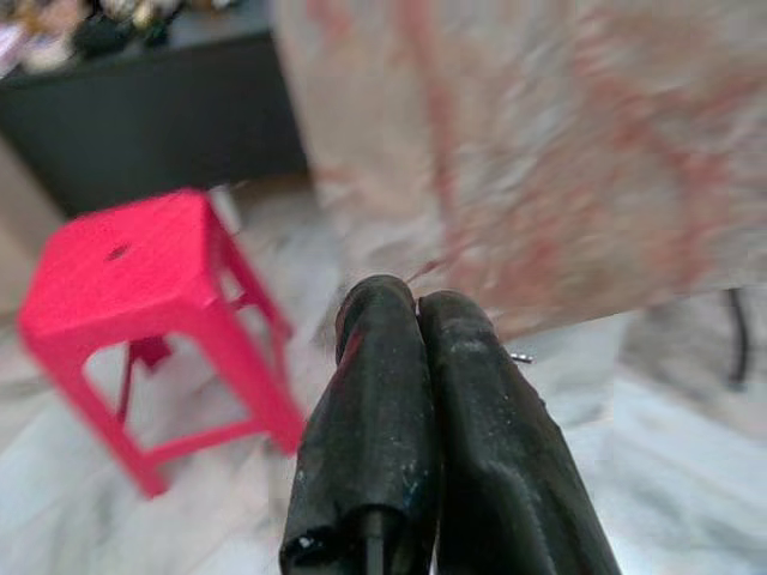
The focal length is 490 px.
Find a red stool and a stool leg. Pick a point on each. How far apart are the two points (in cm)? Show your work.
Red stool: at (132, 272), depth ≈ 68.3 cm
Stool leg: at (222, 336), depth ≈ 69.8 cm
Offset across the image ≈ 15.2 cm
Depth offset = 69.8 - 68.3 = 1.5 cm
Total distance = √(offset across the image² + depth offset²) = √(15.2² + 1.5²) = 15.3 cm
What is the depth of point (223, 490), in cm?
88.7
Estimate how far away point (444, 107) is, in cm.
48.6
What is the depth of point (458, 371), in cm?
6.7
